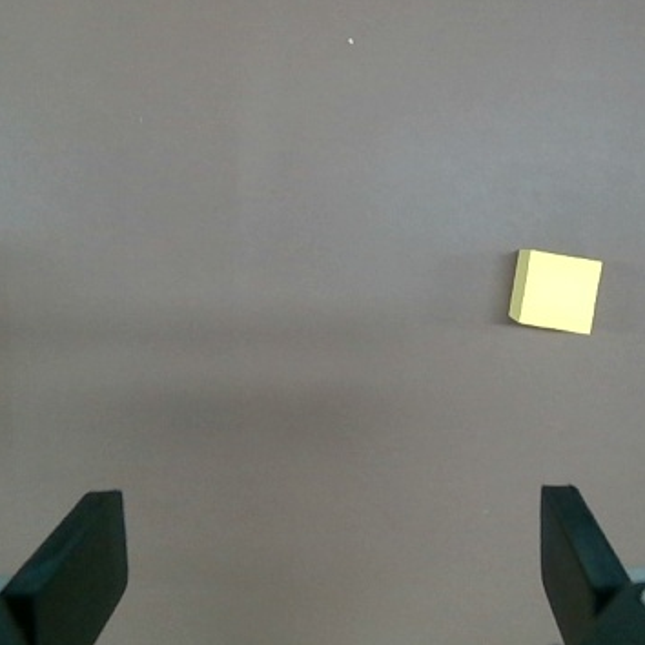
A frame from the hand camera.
Quick check: width of the yellow block seen at (554, 286)?
Answer: Approximately 66 mm.
For this image, determine the depth of the yellow block seen at (554, 286).
Answer: Approximately 587 mm.
